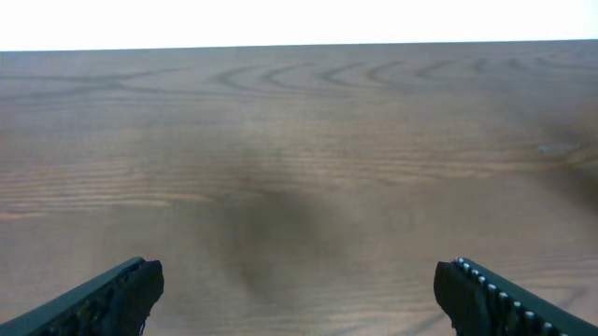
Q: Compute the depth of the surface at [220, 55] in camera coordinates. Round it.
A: 60 centimetres.
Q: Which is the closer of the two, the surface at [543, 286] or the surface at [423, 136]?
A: The surface at [543, 286].
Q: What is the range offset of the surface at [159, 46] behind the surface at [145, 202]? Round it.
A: 18 centimetres.
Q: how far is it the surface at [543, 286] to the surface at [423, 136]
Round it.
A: 27 centimetres.
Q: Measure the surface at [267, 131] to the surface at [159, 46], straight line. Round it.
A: 30 centimetres.
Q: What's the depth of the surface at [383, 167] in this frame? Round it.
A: 48 centimetres.
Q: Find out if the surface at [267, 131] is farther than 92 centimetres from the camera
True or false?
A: False.
